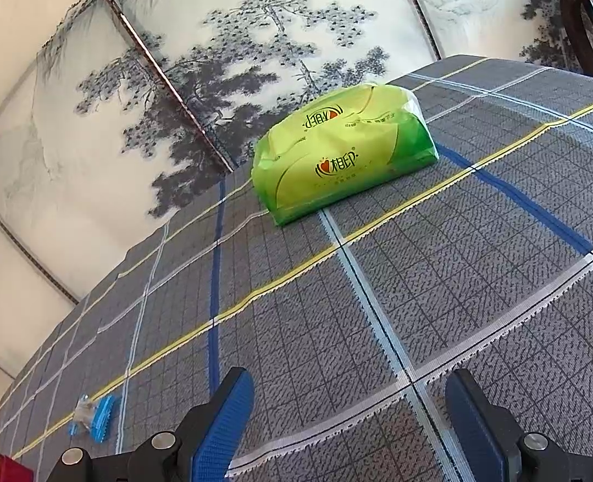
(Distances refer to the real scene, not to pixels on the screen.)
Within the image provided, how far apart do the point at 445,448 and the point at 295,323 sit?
0.108 meters

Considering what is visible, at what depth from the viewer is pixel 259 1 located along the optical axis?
48.9cm

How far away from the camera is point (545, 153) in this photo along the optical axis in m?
0.176

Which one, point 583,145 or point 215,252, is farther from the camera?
point 215,252

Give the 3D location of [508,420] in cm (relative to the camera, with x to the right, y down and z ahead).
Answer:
(5.4, 4.5, 6.5)

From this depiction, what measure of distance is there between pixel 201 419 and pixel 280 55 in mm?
604

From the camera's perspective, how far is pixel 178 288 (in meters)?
0.305

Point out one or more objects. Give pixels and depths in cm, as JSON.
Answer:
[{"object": "woven plaid tablecloth", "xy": [511, 253], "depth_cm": 13.9}]

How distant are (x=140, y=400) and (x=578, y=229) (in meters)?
0.302

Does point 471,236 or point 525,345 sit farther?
point 471,236

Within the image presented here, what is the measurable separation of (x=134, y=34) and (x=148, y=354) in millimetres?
521

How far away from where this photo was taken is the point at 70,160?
0.542 meters

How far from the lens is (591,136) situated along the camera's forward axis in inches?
6.40

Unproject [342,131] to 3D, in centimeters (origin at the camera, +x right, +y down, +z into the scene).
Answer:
(3.1, -8.0, 23.6)

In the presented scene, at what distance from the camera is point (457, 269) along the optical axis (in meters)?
0.152

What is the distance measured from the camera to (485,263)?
0.475 ft

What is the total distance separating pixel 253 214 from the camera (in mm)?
326

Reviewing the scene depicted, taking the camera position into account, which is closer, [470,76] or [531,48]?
[470,76]
